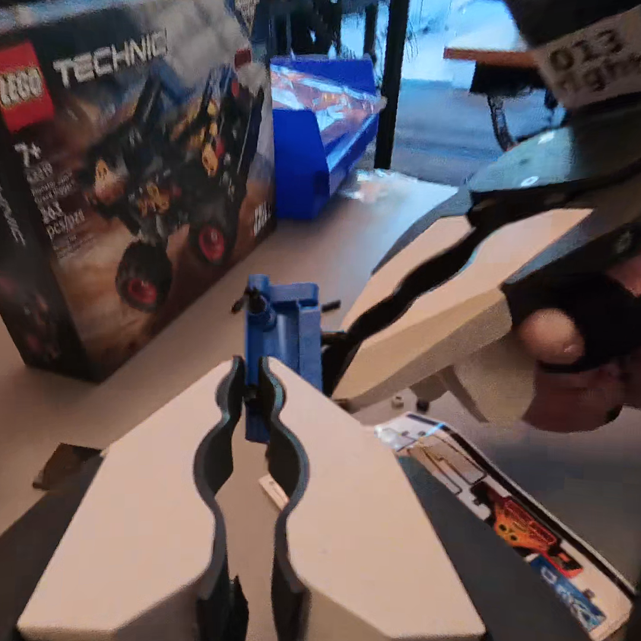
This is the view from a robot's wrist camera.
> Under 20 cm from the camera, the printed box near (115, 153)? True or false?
false
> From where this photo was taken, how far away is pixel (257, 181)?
44.9 cm
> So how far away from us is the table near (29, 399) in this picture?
29.7 cm
